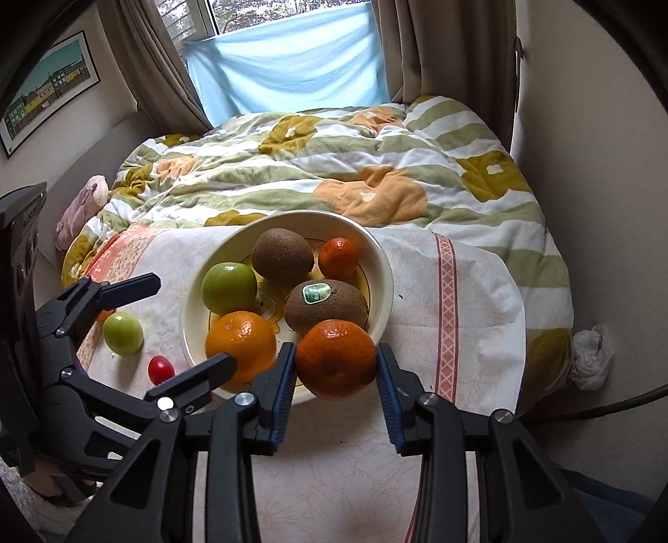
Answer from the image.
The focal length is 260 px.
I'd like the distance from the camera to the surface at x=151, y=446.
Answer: Around 1.9 inches
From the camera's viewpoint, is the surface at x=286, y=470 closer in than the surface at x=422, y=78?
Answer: Yes
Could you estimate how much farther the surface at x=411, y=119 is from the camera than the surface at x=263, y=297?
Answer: Around 21.9 inches
